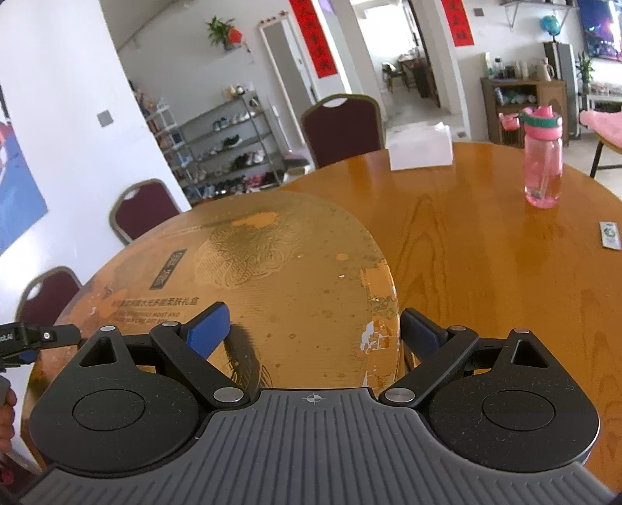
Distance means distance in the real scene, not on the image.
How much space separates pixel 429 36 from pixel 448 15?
4.367 feet

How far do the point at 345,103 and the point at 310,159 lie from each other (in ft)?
6.13

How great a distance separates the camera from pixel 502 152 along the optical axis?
23.55 inches

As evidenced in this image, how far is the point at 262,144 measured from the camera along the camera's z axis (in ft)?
9.48

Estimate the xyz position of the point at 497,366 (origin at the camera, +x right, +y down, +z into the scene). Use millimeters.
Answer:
(48, 32, 63)

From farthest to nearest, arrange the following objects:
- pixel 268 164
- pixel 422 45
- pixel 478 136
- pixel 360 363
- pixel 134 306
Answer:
pixel 422 45 > pixel 268 164 > pixel 478 136 > pixel 134 306 > pixel 360 363

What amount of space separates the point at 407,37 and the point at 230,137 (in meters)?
2.98

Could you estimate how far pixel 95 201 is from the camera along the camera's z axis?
3.716ft

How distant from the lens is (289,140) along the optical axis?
2978 mm

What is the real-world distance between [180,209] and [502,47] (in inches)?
116.41

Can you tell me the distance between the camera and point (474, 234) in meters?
0.41

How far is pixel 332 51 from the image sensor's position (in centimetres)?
233.4

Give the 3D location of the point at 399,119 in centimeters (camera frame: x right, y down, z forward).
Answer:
(111.7, -175.3, 362.1)

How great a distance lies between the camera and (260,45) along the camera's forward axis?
7.779 ft

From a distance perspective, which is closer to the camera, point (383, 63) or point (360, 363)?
point (360, 363)

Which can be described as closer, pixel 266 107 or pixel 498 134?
pixel 498 134

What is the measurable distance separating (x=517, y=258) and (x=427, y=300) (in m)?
0.15

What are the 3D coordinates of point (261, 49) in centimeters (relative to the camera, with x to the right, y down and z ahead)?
(-57.1, -198.7, 239.7)

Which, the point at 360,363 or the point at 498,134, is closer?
the point at 360,363

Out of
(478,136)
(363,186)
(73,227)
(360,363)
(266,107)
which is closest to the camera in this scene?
(360,363)

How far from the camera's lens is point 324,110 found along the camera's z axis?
1254mm

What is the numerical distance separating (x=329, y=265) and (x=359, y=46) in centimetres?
412.2

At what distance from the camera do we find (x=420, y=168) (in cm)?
65.5
